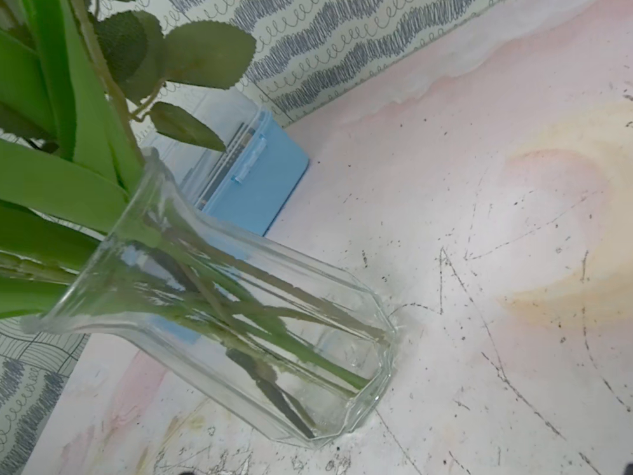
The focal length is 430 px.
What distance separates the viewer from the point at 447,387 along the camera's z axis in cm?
24.4

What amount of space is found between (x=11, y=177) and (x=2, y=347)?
0.703 m

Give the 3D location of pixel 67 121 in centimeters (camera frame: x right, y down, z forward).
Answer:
(-8.7, -3.9, 17.8)

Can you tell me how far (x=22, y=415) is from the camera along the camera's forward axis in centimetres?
74.3

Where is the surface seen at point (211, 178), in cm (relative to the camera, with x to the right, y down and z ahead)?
(-10.3, -5.7, 47.8)

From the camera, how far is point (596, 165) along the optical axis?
0.787ft

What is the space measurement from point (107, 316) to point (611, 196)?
10.49 inches

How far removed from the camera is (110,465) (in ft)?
1.641

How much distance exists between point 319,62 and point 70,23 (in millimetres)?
436

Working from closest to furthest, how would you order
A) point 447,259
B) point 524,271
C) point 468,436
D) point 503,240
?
point 468,436, point 524,271, point 503,240, point 447,259

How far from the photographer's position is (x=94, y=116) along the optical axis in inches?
7.25

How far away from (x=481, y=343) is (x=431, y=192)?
137 millimetres

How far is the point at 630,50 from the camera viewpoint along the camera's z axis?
262 millimetres

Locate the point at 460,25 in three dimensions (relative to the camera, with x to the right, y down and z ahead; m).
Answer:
(0.169, -0.228, 0.476)

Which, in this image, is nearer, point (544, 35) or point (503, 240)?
point (503, 240)

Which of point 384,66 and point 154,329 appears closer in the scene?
point 154,329

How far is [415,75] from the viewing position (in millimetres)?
455

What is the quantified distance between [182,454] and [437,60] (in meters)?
0.432

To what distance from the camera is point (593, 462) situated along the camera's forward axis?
169 millimetres

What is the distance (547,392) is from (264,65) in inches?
20.92

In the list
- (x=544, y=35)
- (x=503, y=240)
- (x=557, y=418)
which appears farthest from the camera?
(x=544, y=35)

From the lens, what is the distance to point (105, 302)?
0.200 m

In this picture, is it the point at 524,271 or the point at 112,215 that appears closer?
the point at 112,215
